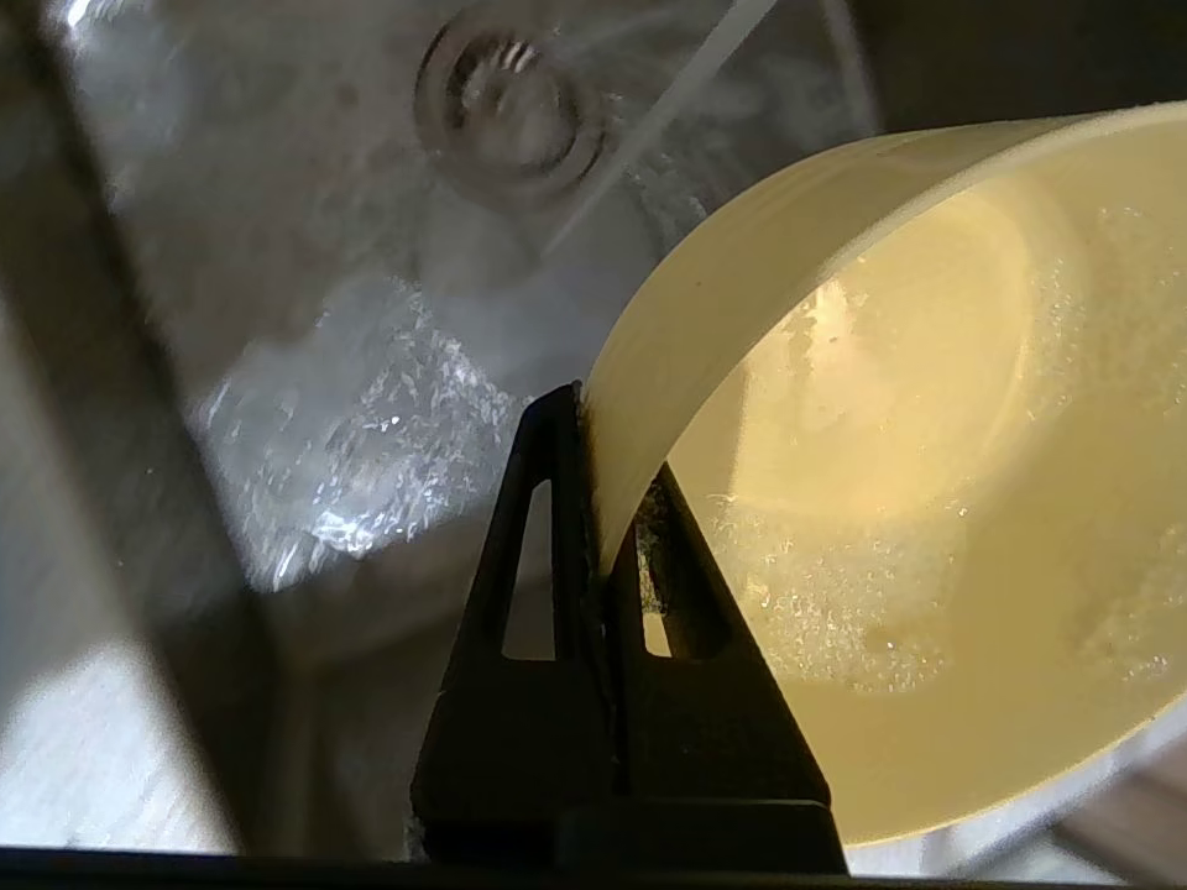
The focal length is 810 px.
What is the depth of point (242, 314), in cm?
44.5
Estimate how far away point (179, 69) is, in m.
0.427
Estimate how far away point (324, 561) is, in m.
0.463
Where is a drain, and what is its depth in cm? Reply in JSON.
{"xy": [508, 119], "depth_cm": 47.7}
